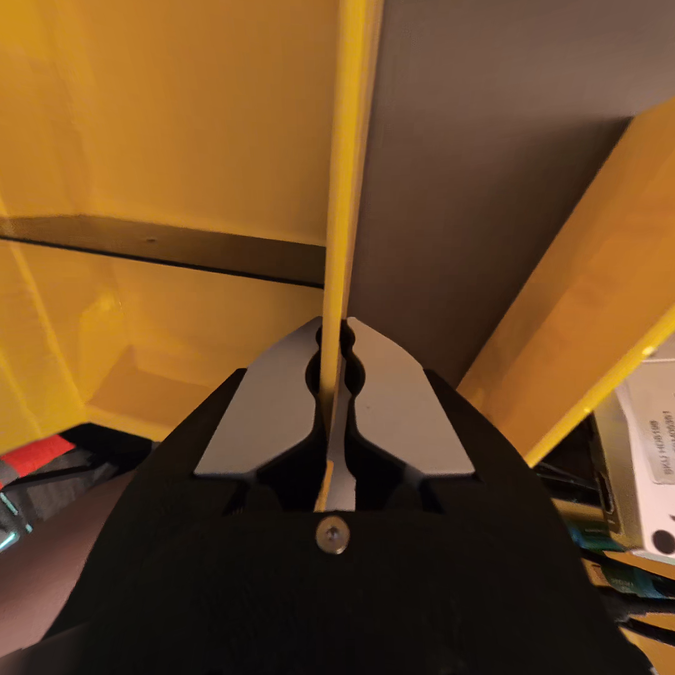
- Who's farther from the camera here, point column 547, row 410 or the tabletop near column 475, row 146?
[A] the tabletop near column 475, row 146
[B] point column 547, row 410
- A
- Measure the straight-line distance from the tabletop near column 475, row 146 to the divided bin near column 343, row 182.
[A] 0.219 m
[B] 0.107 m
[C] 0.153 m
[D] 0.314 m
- B
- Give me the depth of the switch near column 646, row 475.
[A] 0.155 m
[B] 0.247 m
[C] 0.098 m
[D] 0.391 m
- C
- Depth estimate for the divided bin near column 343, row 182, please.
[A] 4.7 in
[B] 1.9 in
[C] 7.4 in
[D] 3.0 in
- D
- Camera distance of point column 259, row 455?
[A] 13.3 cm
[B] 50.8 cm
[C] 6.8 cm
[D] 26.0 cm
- C
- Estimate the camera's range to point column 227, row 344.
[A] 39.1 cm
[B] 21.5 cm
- B
